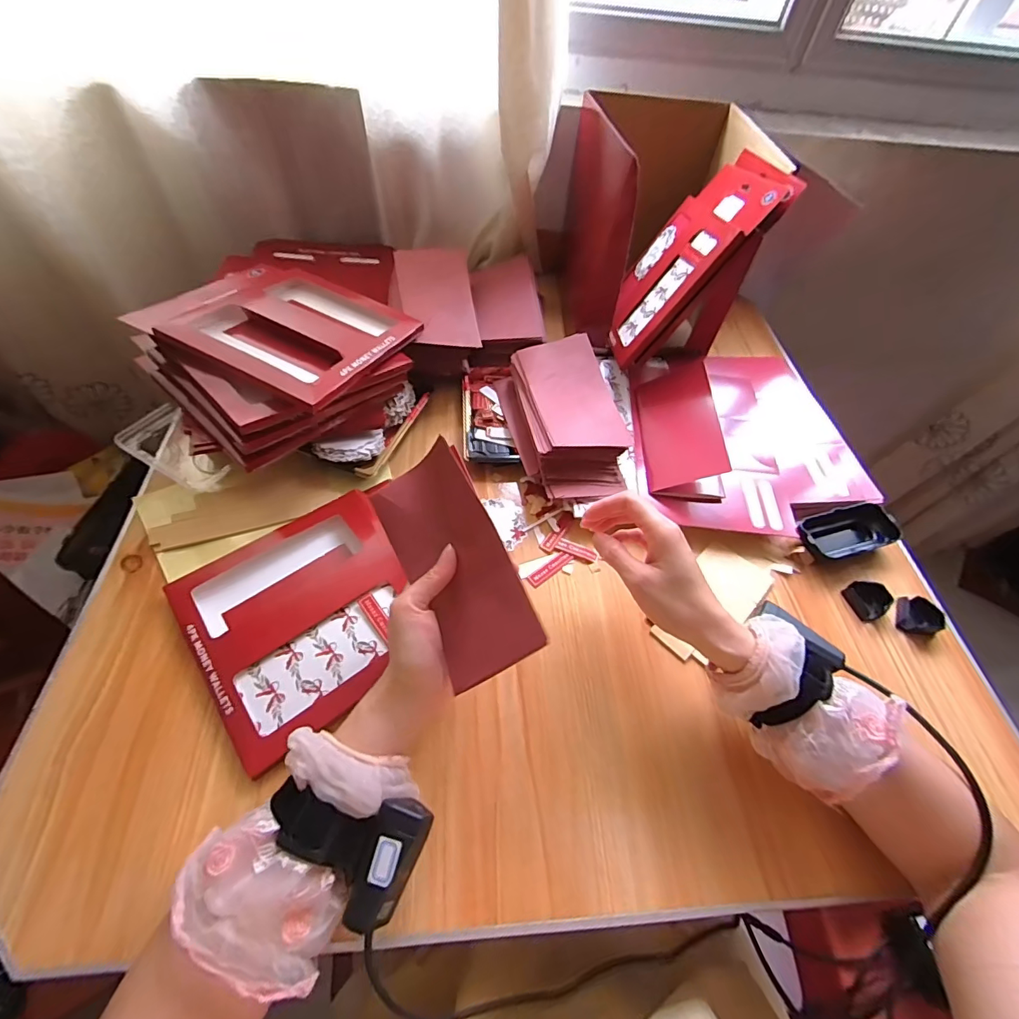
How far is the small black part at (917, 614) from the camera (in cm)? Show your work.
Endpoints: (895, 618), (946, 618)
Real size ≈ 5.2 cm
Size in the image = 946 - 895 = 51 px
Focal length ≈ 470 px
Distance = focal length * real size / size in the image = 470 * 5.2 / 51 = 47.9 cm
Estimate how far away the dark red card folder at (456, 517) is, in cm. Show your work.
Endpoints: (413, 467), (503, 670)
Real size ≈ 17.0 cm
Size in the image = sqrt((503 - 413)^2 + (670 - 467)^2) = 222 px
Distance = focal length * real size / size in the image = 470 * 17.0 / 222 = 36.0 cm
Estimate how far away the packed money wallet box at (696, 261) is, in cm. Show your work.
Endpoints: (754, 154), (626, 370)
Real size ≈ 32.0 cm
Size in the image = sqrt((754 - 626)^2 + (370 - 154)^2) = 251 px
Distance = focal length * real size / size in the image = 470 * 32.0 / 251 = 59.9 cm
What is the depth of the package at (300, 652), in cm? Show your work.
Endpoints: (203, 677), (405, 576)
Real size ≈ 20.7 cm
Size in the image = sqrt((405 - 203)^2 + (677 - 576)^2) = 226 px
Distance = focal length * real size / size in the image = 470 * 20.7 / 226 = 43.0 cm
